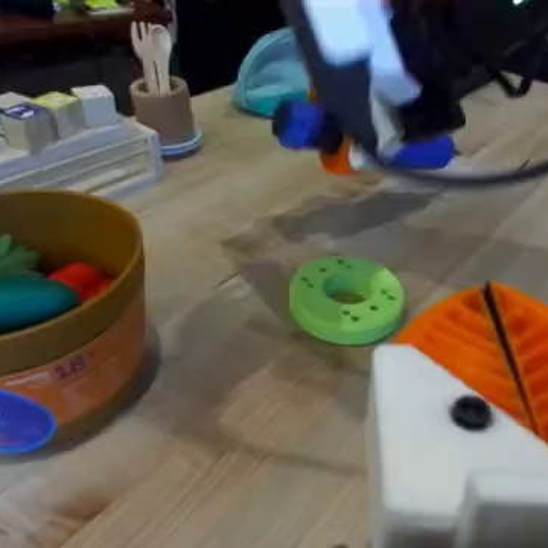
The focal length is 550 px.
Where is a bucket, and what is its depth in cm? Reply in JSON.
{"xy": [20, 388], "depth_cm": 26.6}
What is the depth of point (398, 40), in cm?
31.8
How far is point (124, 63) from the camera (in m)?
3.14
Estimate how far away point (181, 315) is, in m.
0.41
